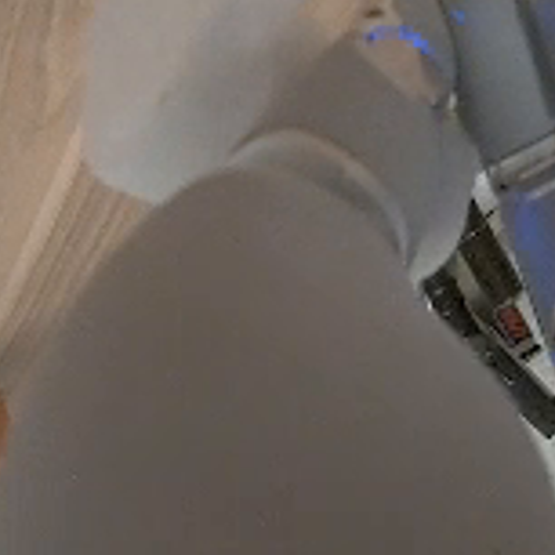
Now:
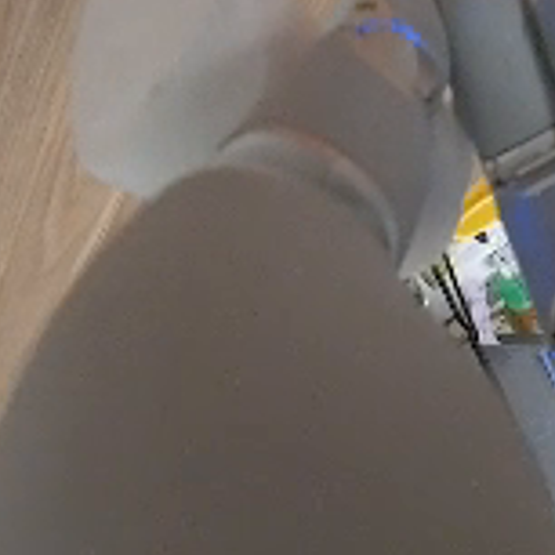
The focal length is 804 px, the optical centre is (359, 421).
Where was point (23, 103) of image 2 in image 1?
out of view
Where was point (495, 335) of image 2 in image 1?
hidden
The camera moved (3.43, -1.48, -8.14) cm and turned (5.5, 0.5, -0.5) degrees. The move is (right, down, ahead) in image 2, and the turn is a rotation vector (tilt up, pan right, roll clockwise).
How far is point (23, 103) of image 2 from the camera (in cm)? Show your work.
Match in image 1: out of view, so can't triangulate
Depth by eye ≈ 33.2 cm
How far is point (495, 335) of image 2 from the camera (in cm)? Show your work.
Match in image 1: hidden, so can't triangulate
Depth by eye ≈ 105.0 cm
